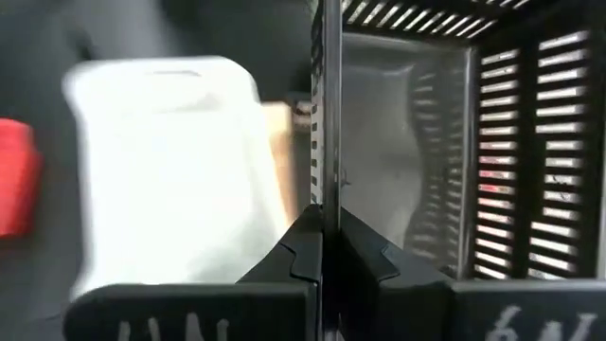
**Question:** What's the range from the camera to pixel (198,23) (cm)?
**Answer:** Maybe 46.4 cm.

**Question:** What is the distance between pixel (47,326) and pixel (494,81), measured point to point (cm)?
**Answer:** About 44.1 cm, straight-line.

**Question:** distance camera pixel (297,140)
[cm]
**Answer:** That's 38.2 cm.

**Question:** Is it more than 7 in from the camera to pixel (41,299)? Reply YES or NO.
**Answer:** YES

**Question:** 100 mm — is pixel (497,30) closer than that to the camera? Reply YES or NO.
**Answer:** NO

